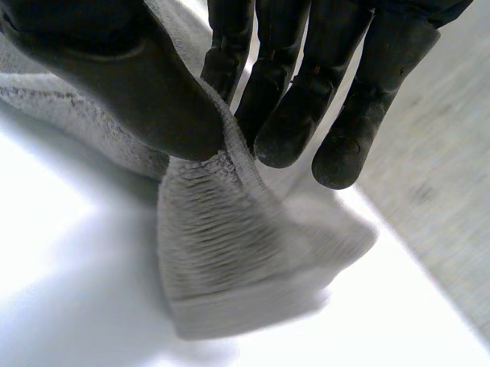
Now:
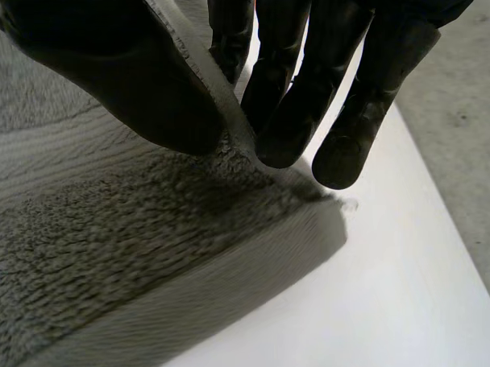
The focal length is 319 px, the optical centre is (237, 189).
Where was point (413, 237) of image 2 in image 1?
[425, 338]
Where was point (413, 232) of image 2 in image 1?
[422, 332]
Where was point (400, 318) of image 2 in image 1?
out of view
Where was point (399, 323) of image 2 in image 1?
out of view
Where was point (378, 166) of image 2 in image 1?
[363, 260]
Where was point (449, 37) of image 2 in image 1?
[390, 117]
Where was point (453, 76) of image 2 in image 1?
[405, 152]
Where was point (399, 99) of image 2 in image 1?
[357, 180]
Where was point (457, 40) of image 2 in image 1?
[399, 119]
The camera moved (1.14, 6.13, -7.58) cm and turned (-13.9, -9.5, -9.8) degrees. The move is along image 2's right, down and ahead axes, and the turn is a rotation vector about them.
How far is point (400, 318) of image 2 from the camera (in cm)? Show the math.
Same point in image 1: out of view, so can't triangulate
Depth ≈ 39.0 cm
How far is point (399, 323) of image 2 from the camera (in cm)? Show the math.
Same point in image 1: out of view, so can't triangulate
Depth ≈ 38.7 cm
